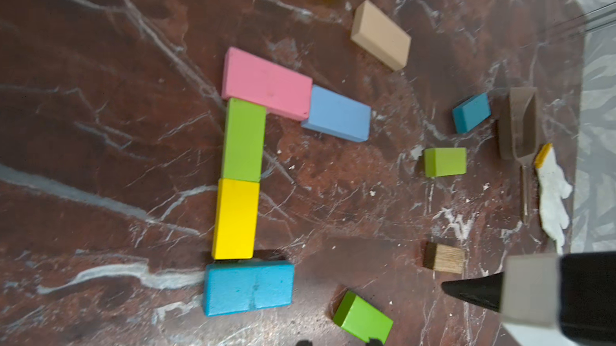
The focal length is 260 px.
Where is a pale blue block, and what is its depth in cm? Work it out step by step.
Pixel: (340, 116)
Edge pixels: (333, 135), (345, 97)
Span in the image = √((345 − 333)² + (135 − 97)²) = 40 px
True span ≈ 3.2 cm
Depth = focal length × true span / span in the image = 260 × 3.2 / 40 = 20.8 cm
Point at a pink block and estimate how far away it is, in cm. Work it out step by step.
Pixel: (259, 82)
Edge pixels: (224, 71), (310, 97)
Span in the image = √((310 − 224)² + (97 − 71)²) = 90 px
True span ≈ 6.1 cm
Depth = focal length × true span / span in the image = 260 × 6.1 / 90 = 17.6 cm
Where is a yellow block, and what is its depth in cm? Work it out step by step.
Pixel: (238, 193)
Edge pixels: (232, 258), (239, 180)
Span in the image = √((239 − 232)² + (258 − 180)²) = 78 px
True span ≈ 5.0 cm
Depth = focal length × true span / span in the image = 260 × 5.0 / 78 = 16.7 cm
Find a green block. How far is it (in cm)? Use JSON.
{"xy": [358, 317], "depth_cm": 24.0}
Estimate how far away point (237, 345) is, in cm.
19.5
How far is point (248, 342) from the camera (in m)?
0.20
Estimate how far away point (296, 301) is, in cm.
22.0
